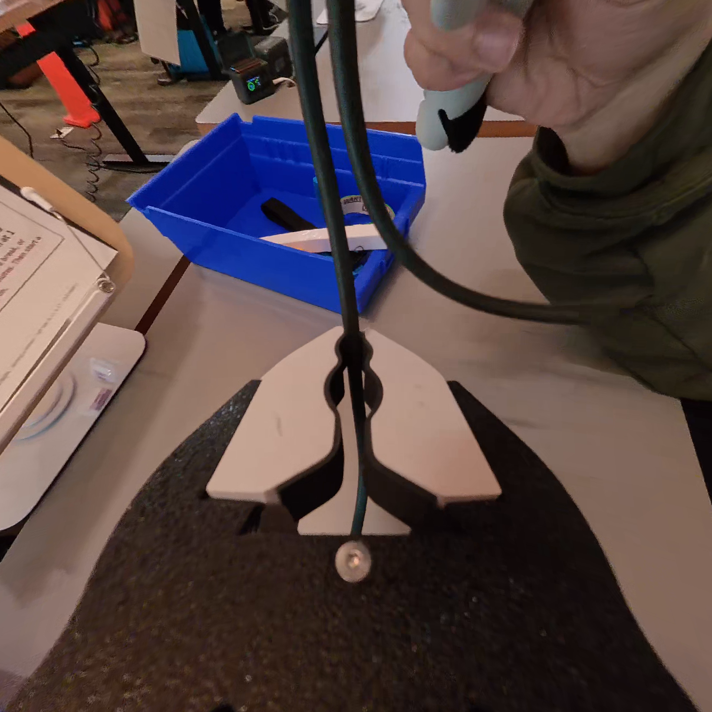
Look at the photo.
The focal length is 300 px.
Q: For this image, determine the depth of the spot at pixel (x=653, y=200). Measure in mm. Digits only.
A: 155
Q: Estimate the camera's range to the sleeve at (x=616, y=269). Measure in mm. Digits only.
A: 197
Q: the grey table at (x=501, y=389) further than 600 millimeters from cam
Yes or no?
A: No
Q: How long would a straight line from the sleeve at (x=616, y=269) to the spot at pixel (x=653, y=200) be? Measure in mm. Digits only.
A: 51
